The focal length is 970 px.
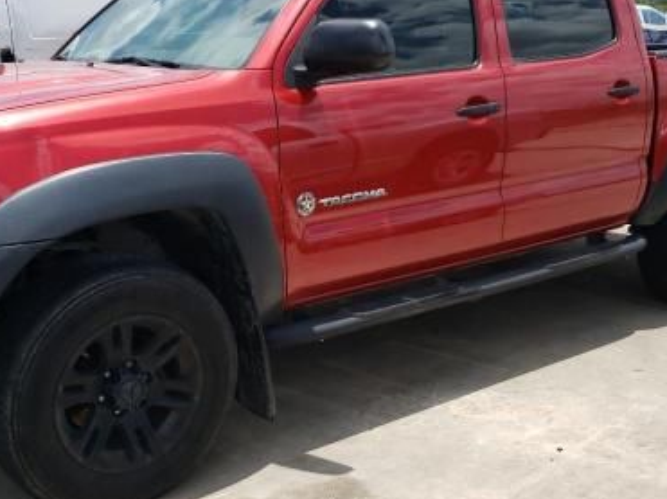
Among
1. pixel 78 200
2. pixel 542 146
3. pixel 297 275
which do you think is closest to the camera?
pixel 78 200

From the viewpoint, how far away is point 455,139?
145 inches

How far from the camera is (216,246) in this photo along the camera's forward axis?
10.3 ft

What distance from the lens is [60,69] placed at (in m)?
3.49

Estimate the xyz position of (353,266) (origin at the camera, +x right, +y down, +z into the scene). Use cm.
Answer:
(7, 6, 348)

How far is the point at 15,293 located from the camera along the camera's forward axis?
281 cm

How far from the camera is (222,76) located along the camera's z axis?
3125 millimetres

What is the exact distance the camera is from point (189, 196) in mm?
2928

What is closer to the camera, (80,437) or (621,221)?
(80,437)

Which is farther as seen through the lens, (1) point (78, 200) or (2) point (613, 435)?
(2) point (613, 435)

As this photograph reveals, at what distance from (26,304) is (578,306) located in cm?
326

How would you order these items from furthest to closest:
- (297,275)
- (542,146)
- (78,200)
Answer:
(542,146) > (297,275) > (78,200)

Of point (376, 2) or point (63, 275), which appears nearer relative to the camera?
point (63, 275)

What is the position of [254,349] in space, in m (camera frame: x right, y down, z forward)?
(-0.27, 0.33, 3.23)

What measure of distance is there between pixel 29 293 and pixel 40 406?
0.33 metres

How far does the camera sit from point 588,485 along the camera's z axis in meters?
3.21

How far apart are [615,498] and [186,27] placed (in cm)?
223

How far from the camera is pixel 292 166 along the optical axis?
3.21 metres

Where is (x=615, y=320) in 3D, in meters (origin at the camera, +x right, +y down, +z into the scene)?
(1.40, 0.35, 4.92)

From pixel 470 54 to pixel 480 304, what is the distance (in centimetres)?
173

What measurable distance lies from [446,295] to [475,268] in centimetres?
44

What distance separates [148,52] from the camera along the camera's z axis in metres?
3.62

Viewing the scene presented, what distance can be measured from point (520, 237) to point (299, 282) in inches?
46.9
